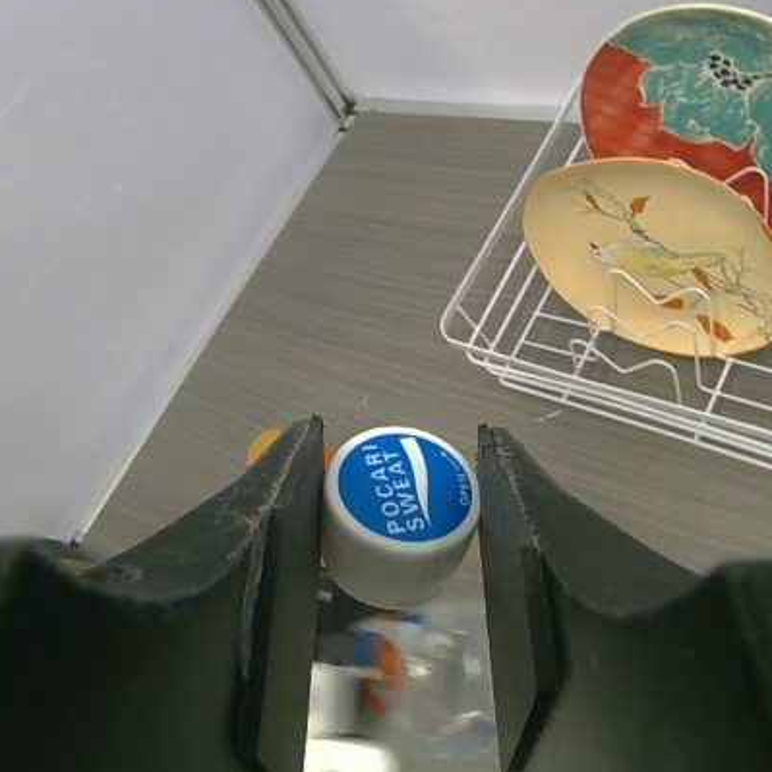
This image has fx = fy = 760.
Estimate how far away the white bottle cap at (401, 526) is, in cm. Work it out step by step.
True span ≈ 3.2 cm
Endpoints: (401, 428), (401, 606)
Span in pixels = 606 − 428 = 178 px
Distance = focal length × true span ÷ span in pixels = 760 × 3.2 ÷ 178 = 13.7 cm
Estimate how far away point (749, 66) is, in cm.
52.7
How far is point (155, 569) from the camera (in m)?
0.076
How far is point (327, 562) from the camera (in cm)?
13.6
